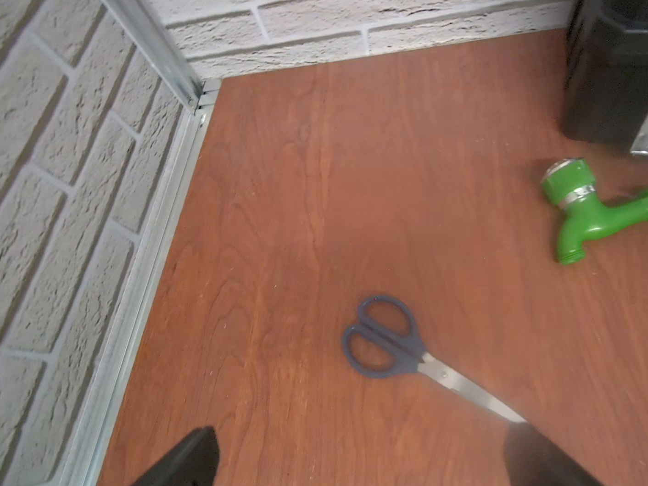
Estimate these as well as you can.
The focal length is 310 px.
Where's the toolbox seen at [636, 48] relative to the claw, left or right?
In the photo, the toolbox seen at [636, 48] is found to the right of the gripper.
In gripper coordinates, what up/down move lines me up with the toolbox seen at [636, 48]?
The up/down offset of the toolbox seen at [636, 48] from the tool axis, in gripper coordinates, is 11.5 centimetres up.
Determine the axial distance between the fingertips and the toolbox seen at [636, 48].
The approach-axis offset between the TCP and the toolbox seen at [636, 48] is 20.2 centimetres.
